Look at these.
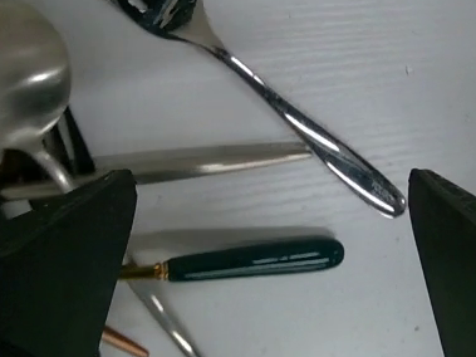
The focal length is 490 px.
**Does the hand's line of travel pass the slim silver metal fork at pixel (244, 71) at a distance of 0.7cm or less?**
no

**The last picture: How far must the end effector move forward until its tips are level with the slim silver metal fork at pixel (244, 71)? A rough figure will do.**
around 6cm

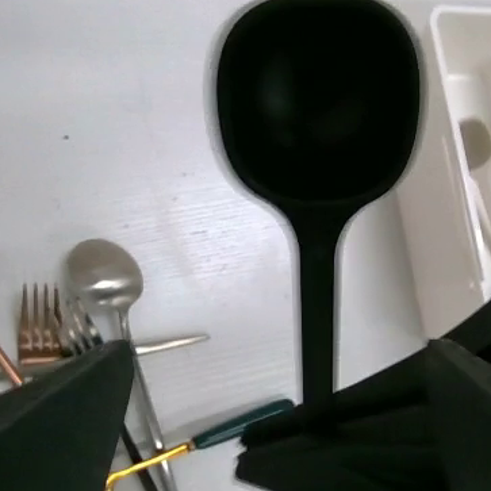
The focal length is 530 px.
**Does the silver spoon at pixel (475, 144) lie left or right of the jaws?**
right

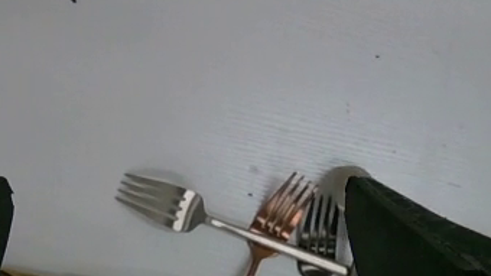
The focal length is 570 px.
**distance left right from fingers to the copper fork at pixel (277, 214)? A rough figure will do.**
right: 6cm

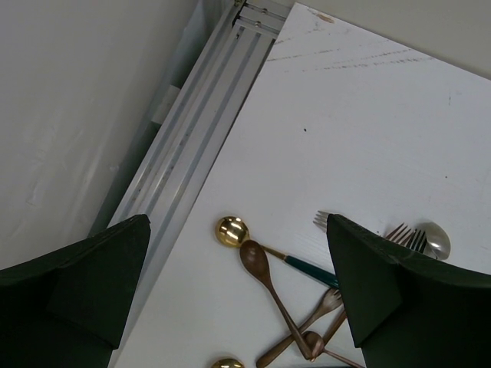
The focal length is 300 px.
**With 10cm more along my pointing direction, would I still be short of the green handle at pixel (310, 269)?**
no

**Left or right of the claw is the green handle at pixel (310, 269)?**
right

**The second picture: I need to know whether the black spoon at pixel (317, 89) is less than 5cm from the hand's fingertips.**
no

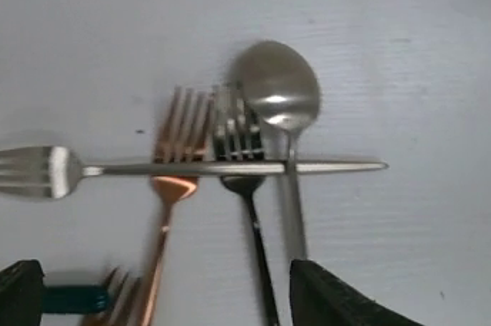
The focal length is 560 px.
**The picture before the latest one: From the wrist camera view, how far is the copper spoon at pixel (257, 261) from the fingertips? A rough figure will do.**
around 25cm

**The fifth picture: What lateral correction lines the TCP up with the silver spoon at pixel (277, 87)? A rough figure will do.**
right: 6cm

